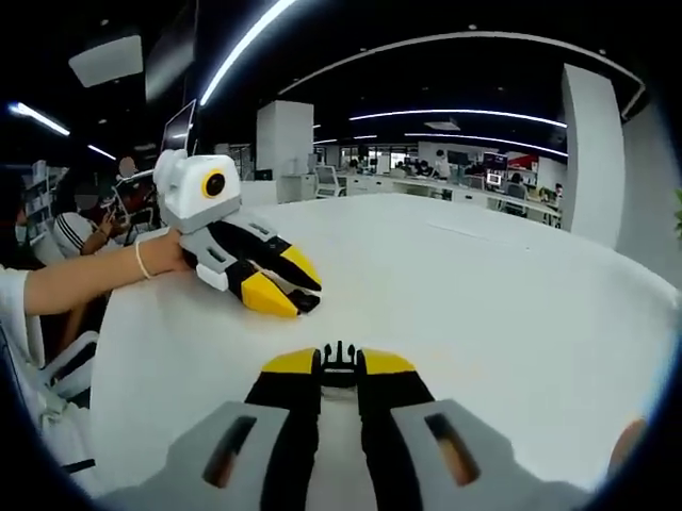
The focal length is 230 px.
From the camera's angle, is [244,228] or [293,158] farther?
[293,158]

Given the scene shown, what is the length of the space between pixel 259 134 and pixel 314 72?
204.3cm

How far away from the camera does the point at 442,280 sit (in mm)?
252

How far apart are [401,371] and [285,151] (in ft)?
16.17

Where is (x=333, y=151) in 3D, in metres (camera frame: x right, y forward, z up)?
(-0.194, 5.918, 2.935)

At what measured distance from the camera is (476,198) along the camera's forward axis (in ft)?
6.92

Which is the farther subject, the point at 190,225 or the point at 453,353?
the point at 190,225

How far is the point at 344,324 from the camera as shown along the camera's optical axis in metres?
0.18

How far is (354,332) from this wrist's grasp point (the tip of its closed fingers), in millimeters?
44

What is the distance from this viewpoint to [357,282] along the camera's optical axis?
9.75 inches

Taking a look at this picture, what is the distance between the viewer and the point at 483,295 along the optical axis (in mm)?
217

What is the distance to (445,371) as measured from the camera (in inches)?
5.06

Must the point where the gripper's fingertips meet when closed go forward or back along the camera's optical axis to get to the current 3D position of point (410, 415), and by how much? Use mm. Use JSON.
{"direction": "back", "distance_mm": 71}

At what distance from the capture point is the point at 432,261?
30.8cm

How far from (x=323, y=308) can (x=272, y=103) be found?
5.24m

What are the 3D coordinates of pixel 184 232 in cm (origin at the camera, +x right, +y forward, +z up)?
(-15.2, 18.3, 2.2)

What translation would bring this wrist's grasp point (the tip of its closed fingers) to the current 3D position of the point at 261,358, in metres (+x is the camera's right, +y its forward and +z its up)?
(-0.066, 0.012, -0.017)

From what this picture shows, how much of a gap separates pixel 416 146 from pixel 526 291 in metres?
5.88

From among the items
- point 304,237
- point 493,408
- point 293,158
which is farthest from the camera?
point 293,158

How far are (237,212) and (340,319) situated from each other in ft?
0.53

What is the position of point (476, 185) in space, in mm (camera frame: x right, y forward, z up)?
(2236, 3083, 1141)

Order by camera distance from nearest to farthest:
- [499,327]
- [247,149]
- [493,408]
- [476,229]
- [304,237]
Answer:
[493,408], [499,327], [304,237], [476,229], [247,149]

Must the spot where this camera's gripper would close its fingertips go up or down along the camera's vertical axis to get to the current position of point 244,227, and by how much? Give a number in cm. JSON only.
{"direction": "up", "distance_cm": 8.5}

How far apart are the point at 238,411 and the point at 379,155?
19.778 ft

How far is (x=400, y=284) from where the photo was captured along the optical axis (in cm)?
24.4

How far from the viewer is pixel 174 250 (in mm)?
222

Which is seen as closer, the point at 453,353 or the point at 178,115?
the point at 453,353
